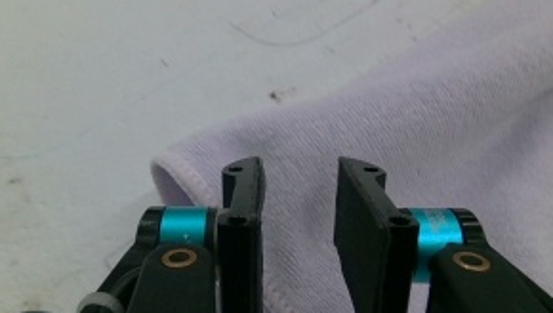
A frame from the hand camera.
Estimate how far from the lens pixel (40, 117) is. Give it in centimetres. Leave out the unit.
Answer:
17.9
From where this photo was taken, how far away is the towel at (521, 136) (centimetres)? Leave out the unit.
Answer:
17.1
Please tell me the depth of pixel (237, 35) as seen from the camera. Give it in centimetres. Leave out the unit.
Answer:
21.2
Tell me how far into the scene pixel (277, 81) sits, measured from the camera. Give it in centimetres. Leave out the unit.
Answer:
19.4
